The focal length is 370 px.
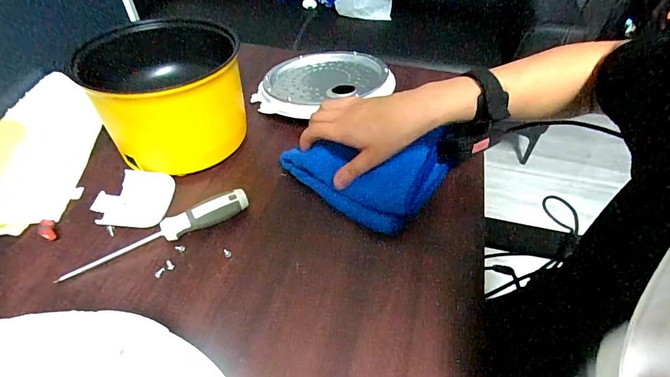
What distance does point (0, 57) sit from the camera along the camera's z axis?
18.51 inches

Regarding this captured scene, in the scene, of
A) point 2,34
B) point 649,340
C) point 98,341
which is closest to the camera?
point 649,340

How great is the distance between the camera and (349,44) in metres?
1.982

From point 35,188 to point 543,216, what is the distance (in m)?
0.725

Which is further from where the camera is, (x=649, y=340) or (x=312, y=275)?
(x=312, y=275)

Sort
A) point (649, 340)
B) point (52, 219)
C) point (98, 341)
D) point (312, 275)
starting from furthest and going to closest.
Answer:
point (52, 219), point (312, 275), point (98, 341), point (649, 340)

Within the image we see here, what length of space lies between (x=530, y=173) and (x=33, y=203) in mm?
671

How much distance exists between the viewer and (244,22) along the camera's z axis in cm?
215.0

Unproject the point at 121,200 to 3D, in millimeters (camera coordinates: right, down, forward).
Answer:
(-241, 14, 417)

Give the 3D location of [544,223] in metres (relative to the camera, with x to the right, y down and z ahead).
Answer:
(0.355, 0.059, 0.626)

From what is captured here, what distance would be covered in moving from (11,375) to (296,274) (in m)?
0.213

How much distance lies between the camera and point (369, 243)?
0.388 metres

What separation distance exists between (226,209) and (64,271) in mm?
160

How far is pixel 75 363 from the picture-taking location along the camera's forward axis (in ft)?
0.800

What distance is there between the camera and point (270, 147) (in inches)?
20.41

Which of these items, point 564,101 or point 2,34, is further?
point 2,34

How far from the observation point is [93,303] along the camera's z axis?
0.333m

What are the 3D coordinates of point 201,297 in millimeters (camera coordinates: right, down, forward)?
(-123, 101, 340)

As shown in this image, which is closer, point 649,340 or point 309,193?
point 649,340

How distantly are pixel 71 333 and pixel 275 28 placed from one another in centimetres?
205.0

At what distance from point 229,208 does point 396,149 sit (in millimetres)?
186

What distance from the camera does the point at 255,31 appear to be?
218.0 centimetres

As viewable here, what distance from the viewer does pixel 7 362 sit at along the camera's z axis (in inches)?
8.71
